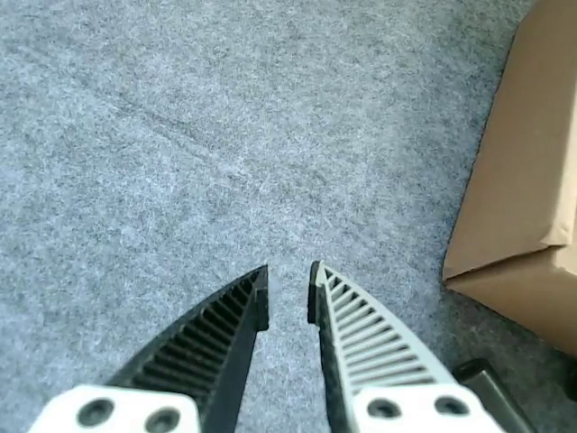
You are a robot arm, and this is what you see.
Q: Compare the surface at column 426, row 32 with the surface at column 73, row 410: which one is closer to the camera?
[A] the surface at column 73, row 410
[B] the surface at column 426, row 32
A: A
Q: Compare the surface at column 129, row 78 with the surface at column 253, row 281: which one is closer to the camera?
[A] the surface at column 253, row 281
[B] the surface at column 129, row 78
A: A
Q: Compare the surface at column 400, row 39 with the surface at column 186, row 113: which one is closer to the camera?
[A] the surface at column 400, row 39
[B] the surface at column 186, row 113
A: B
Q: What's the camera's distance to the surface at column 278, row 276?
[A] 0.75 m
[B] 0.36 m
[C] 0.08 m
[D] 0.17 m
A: D
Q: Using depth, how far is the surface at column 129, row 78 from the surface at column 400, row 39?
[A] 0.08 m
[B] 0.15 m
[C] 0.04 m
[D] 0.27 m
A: B
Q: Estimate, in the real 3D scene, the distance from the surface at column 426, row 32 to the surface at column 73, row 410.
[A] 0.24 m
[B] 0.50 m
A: A
